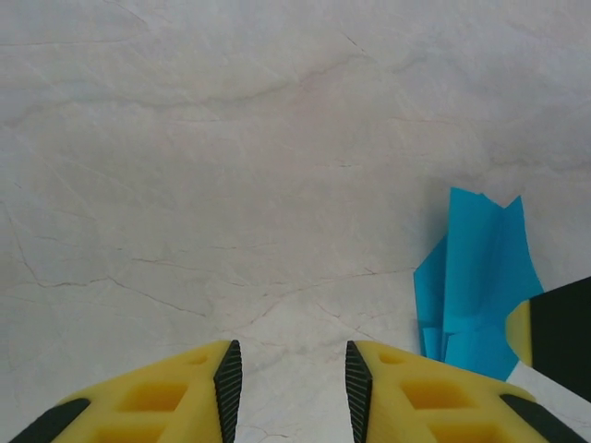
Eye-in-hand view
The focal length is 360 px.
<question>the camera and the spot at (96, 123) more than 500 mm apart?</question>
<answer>no</answer>
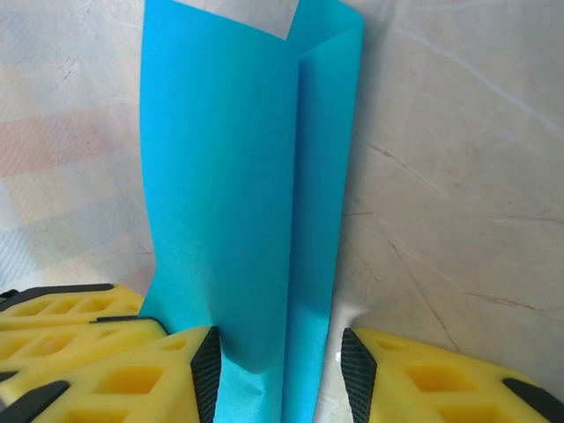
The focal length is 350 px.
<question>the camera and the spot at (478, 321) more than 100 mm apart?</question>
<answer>no</answer>
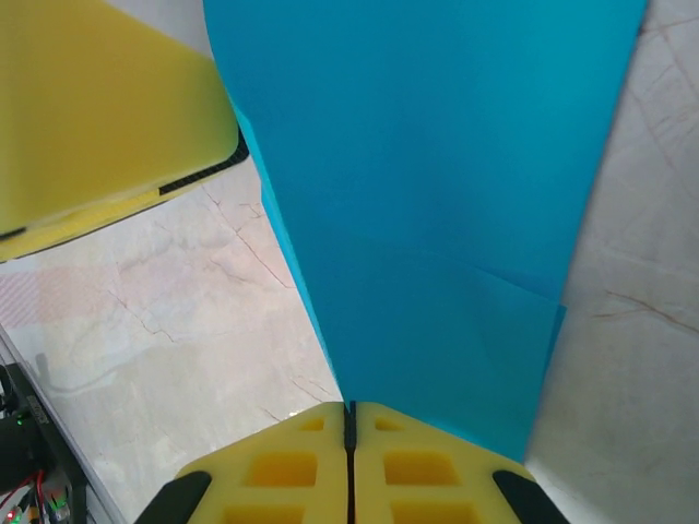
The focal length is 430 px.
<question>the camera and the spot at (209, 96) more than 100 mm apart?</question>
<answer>no</answer>
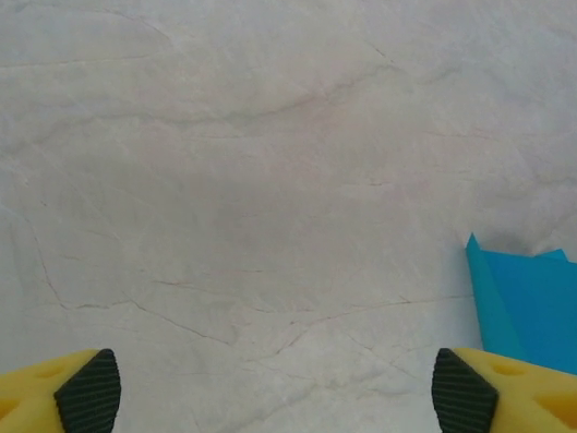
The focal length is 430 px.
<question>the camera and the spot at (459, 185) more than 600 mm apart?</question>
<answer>no</answer>
